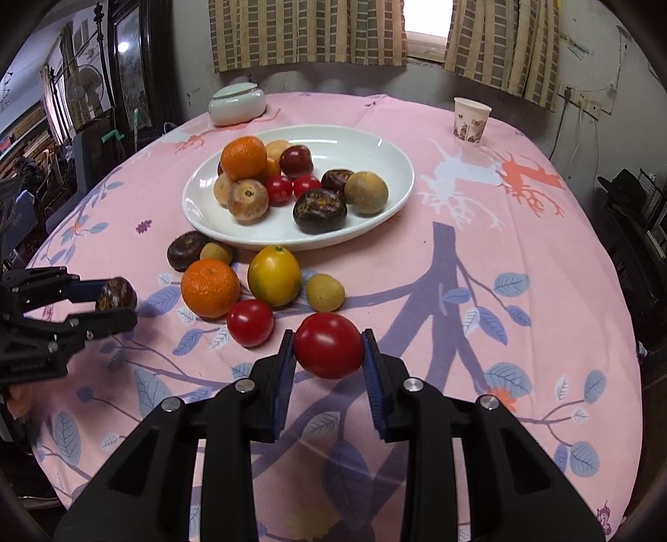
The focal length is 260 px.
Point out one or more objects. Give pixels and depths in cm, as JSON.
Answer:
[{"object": "pink tablecloth", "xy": [480, 258], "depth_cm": 20.9}, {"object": "yellow fruit", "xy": [274, 274], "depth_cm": 16.3}, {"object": "paper cup", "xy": [471, 120], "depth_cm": 34.2}, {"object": "red tomato", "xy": [328, 345], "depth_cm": 10.4}, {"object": "white plate", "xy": [375, 143], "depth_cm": 30.3}]

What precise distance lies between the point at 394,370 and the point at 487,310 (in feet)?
0.439

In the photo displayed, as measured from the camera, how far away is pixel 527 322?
0.532ft

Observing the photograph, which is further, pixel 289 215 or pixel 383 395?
pixel 289 215

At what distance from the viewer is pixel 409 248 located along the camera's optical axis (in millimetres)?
219

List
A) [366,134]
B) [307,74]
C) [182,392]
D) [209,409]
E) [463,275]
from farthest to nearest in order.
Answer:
[307,74] > [366,134] > [463,275] > [182,392] > [209,409]

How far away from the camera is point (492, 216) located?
0.245 m

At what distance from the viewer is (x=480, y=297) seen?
183mm

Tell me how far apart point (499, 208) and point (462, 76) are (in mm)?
909

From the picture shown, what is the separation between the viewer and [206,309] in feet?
0.536

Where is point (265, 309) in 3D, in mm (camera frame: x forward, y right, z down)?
(162, -42, 24)

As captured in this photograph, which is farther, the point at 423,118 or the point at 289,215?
the point at 423,118

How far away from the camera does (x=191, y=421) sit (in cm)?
6.1

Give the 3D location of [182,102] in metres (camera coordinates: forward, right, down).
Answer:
(1.143, -0.927, -1.067)

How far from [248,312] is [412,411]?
118 millimetres

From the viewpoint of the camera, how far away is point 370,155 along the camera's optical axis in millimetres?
304

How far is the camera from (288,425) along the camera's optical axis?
0.131 m

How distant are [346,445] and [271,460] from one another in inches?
1.76
